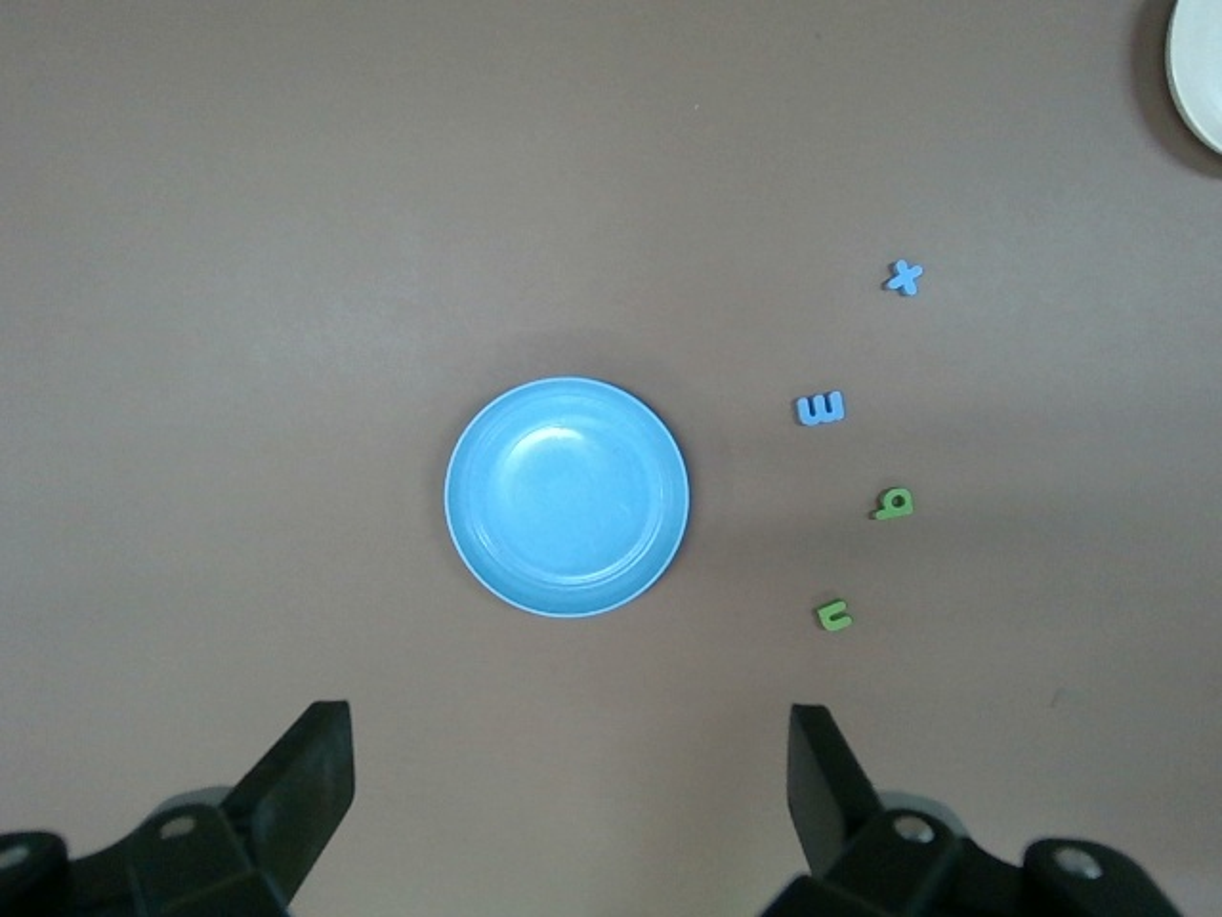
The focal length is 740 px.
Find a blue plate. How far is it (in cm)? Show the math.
Location: (566, 478)
Edge pixels: (445, 497), (688, 497)
Size in pixels = 688 - 445 = 243 px
Physical size ≈ 19.8 cm
Depth = focal length * physical size / size in pixels = 740 * 19.8 / 243 = 60.3 cm
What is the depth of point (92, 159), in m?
0.59
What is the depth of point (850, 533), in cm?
63.7
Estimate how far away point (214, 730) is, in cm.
65.1
